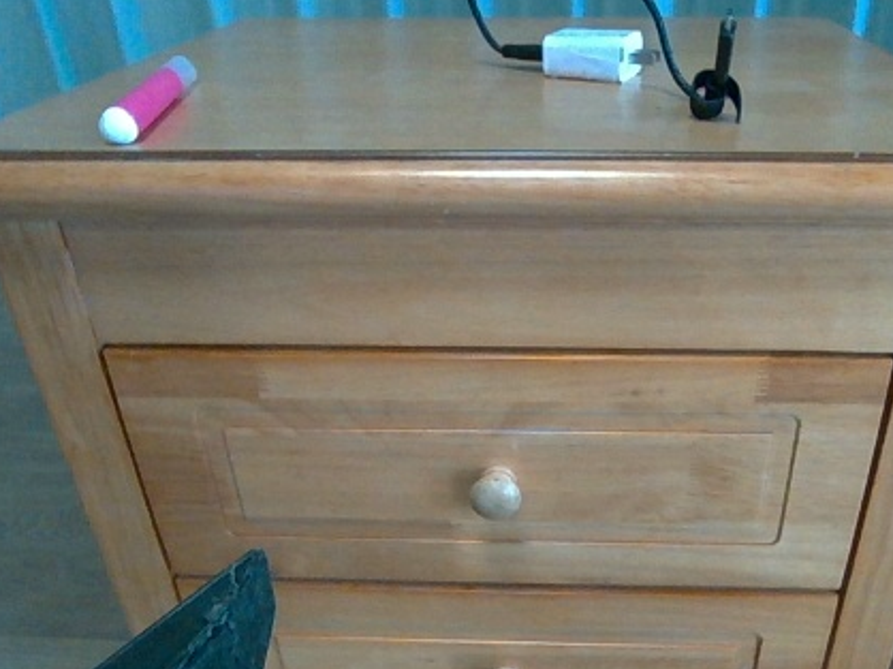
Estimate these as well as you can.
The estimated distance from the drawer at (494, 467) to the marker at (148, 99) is 234 millimeters.
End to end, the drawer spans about 367 millimeters.
